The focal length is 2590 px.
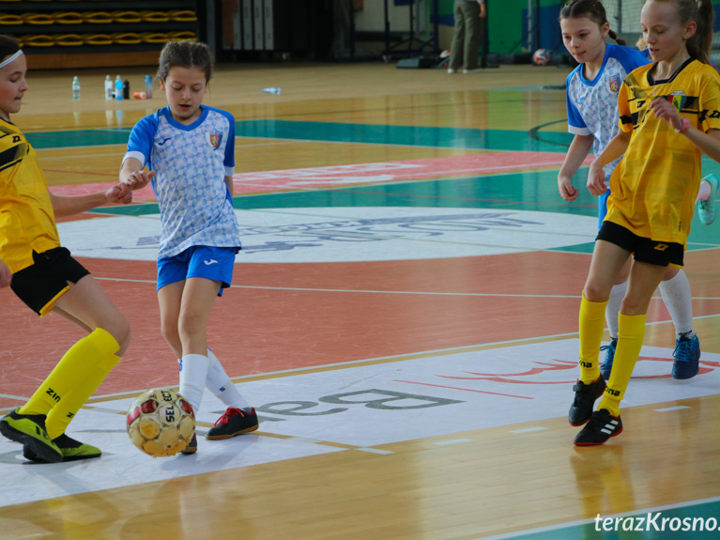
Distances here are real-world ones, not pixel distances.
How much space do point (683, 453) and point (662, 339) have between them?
422 cm

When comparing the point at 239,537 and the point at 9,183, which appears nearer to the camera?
the point at 239,537

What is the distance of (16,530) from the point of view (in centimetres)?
794

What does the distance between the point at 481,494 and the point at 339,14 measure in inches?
2795

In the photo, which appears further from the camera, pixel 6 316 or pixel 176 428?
pixel 6 316

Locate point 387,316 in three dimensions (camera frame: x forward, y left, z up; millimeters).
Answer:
(14970, -157, -265)

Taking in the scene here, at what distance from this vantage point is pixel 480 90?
5464 centimetres

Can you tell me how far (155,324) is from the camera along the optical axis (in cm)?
1478

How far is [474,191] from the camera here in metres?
26.5

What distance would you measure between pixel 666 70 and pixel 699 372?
2.26m

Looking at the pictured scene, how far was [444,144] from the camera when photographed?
117ft

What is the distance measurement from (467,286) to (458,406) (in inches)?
230

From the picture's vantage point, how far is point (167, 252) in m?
10.2

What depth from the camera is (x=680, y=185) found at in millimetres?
9936

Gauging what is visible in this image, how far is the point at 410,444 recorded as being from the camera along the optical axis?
32.0ft

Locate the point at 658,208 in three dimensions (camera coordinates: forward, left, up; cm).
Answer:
(987, -113, 24)

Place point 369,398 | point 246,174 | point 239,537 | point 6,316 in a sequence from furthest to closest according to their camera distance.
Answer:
point 246,174, point 6,316, point 369,398, point 239,537

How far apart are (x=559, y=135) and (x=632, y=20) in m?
16.6

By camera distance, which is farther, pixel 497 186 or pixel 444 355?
pixel 497 186

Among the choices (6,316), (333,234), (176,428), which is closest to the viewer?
(176,428)

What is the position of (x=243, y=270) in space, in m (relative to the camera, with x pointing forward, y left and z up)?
(18.21, 0.82, 0.00)

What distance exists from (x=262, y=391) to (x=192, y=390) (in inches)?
67.9

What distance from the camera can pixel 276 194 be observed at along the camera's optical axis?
2665 cm
